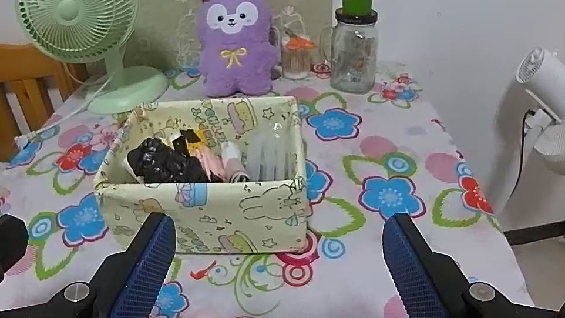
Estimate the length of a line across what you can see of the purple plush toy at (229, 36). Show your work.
Physical size ≈ 12.4 cm
Endpoints: (199, 38), (268, 34)
Size in pixels = √((268 − 199)² + (38 − 34)²) = 69 px
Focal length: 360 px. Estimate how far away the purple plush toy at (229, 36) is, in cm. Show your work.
Distance from the camera = focal length × physical size ÷ size in pixels = 360 × 12.4 ÷ 69 = 64.7 cm
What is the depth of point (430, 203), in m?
0.394
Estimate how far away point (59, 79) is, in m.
0.725
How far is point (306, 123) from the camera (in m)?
0.550
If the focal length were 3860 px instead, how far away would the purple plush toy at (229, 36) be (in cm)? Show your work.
Distance from the camera = focal length × physical size ÷ size in pixels = 3860 × 12.4 ÷ 69 = 693.7 cm
